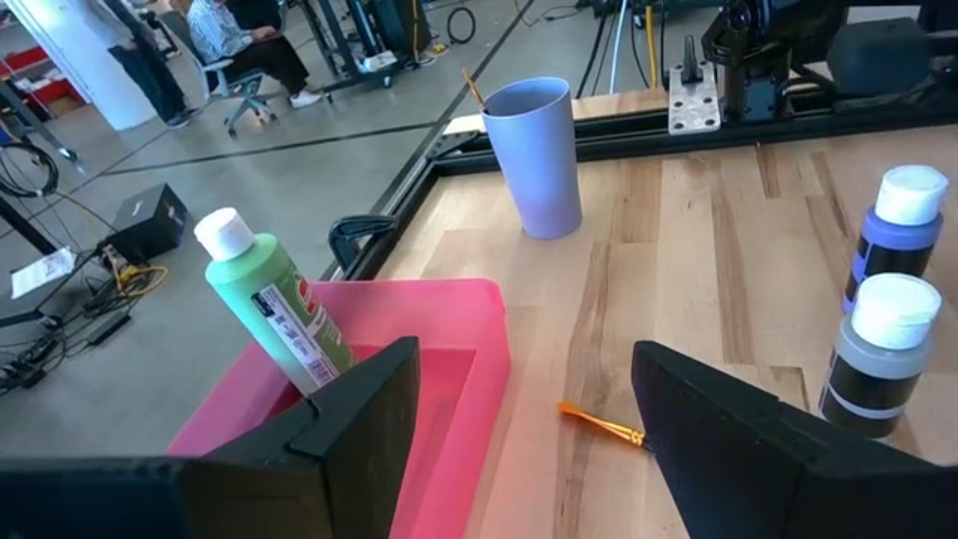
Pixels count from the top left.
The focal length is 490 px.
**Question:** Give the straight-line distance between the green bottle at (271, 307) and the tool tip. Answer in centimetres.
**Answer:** Around 25.2 cm to the green bottle at (271, 307).

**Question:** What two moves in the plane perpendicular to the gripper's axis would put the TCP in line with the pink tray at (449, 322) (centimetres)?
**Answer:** Aligning the claw with the pink tray at (449, 322) in the tool frame takes 3.6 cm to the left and 10.5 cm down.

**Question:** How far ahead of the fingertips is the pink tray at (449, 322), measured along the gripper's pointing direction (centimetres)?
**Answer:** Around 23.7 cm to go.

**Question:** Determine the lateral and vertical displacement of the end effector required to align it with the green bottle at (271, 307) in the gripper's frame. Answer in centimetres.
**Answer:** It's 14.8 cm to the left and 7.2 cm down in the gripper's frame.

